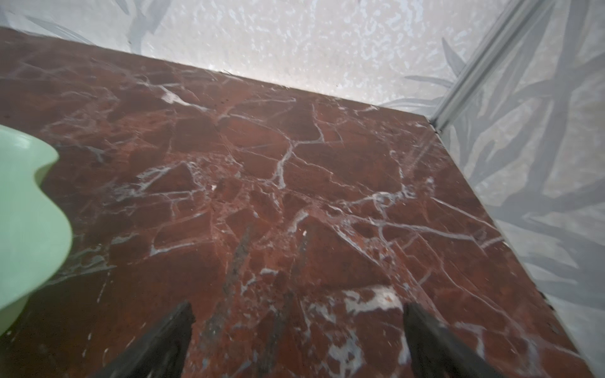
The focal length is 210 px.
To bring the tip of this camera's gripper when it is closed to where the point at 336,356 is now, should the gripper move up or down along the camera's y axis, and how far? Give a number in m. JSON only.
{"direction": "down", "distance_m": 0.059}

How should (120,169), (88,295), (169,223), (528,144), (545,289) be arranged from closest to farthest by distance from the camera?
(88,295) < (169,223) < (120,169) < (545,289) < (528,144)

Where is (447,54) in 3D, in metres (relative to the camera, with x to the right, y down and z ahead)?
(0.275, -0.228, 0.381)

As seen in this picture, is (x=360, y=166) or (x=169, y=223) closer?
(x=169, y=223)

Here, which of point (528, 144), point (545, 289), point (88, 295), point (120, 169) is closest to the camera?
point (88, 295)

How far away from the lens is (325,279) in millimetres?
182

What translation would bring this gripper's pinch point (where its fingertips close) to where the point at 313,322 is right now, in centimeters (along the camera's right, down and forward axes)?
(1.6, 4.3, 6.7)

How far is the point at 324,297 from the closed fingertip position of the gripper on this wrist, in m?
0.09

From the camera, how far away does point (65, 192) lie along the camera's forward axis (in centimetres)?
18.5

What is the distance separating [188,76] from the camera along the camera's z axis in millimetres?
340

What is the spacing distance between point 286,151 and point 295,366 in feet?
0.68

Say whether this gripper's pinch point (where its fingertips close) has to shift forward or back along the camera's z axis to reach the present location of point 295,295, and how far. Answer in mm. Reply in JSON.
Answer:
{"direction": "forward", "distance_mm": 75}

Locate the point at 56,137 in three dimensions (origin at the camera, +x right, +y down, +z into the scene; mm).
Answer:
(-244, -51, 218)

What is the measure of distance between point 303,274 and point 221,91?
0.28 meters

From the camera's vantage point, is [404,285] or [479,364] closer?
[479,364]

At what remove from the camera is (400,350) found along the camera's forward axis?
0.16 metres

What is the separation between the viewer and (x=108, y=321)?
0.451ft

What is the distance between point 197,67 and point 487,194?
1.733 ft

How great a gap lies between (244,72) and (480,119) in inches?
17.39

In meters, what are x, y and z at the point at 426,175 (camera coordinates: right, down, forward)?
(0.187, -0.020, 0.303)

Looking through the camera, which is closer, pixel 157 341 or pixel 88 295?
pixel 157 341

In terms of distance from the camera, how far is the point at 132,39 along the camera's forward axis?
0.37 meters

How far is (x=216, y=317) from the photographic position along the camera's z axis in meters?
0.15

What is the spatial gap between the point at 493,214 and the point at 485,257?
6.35 inches

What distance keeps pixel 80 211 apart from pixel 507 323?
1.252ft

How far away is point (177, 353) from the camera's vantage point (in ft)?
0.27

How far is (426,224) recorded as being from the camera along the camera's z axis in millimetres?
245
